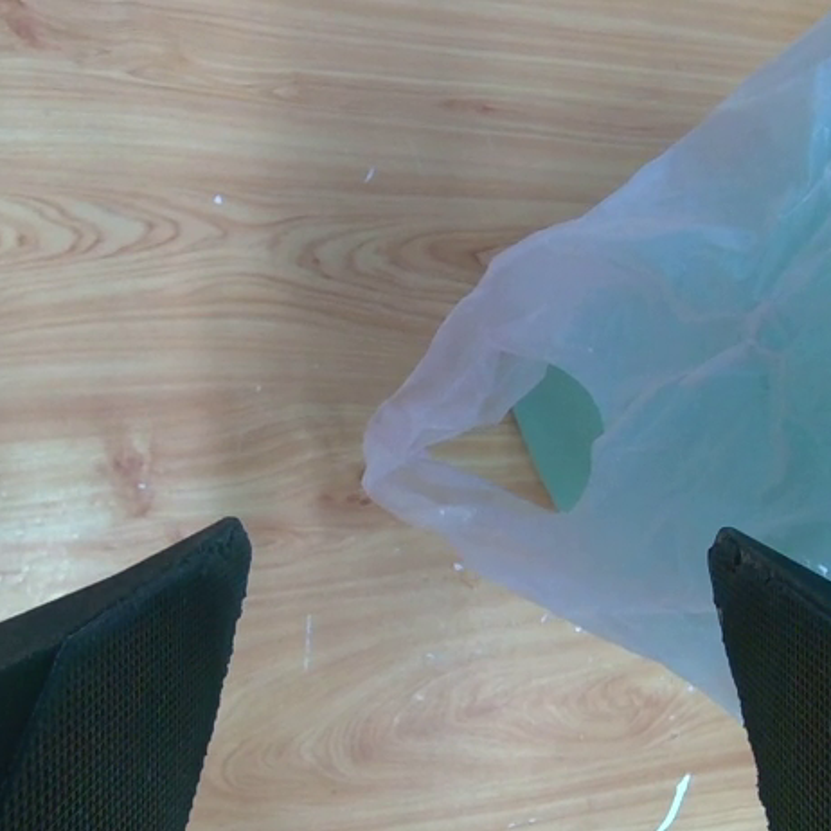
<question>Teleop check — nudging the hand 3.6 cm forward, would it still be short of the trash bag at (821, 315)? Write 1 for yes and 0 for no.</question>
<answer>0</answer>
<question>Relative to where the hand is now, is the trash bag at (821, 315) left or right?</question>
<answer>Right.</answer>
